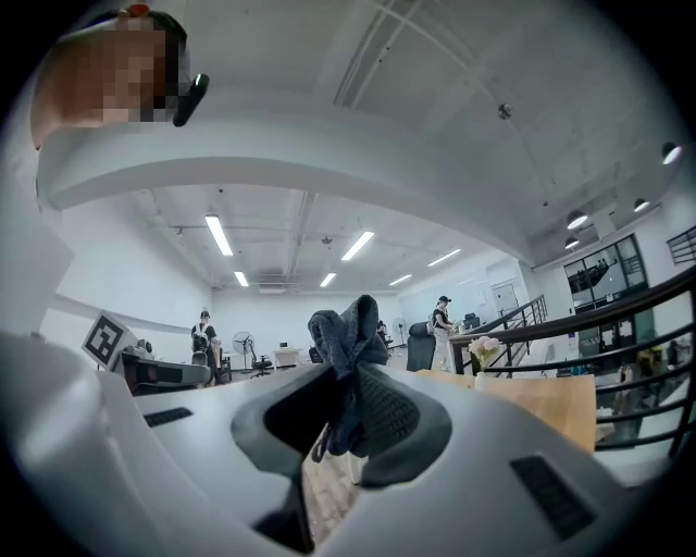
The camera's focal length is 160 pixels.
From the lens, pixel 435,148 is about 1.9 metres away.
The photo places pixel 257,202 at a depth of 2.5 metres.
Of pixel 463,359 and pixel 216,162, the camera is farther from pixel 463,359.
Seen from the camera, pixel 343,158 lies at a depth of 1.0 metres.
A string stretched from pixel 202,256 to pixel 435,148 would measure 5.6 metres.
